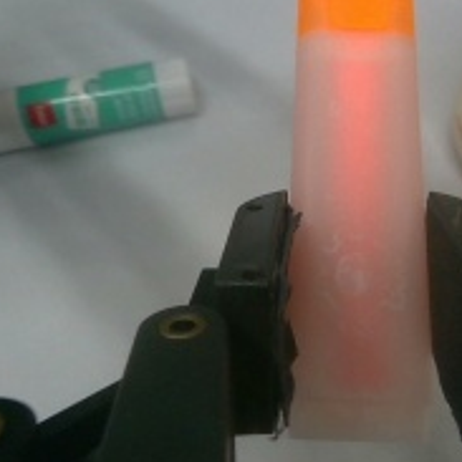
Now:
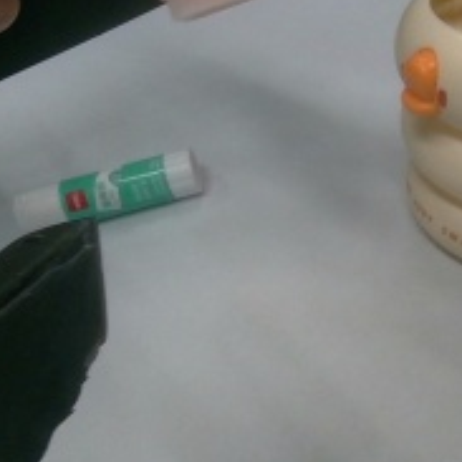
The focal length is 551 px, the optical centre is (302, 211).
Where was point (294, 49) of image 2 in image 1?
out of view
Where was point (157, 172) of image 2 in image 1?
[148, 87]
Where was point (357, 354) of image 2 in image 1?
hidden
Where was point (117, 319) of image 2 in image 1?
[111, 269]
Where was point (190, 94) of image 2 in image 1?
out of view
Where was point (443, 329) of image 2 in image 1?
out of view
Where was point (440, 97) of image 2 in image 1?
out of view
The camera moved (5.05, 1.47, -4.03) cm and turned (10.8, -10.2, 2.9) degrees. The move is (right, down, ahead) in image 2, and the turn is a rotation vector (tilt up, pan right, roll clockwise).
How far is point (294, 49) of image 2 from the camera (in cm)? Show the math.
In image 1: out of view, so can't triangulate
Depth ≈ 40.6 cm
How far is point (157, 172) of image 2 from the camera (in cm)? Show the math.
In image 1: (148, 87)
Lens distortion: small
Without the rotation = (148, 87) rotated by (-10.8, 10.2, -2.9) degrees = (249, 200)
Parallax in x = 249 - 157 = 92 px
Pixels from centre = 249 - 302 = -53 px
Depth = (focal length × move right - pixels from centre × move ahead) / parallax = (551 × 5.05 - (-53) × (-4.03)) / 92 = (2782.55 - 213.59) / 92 = 2568.96 / 92 = 27.9 cm
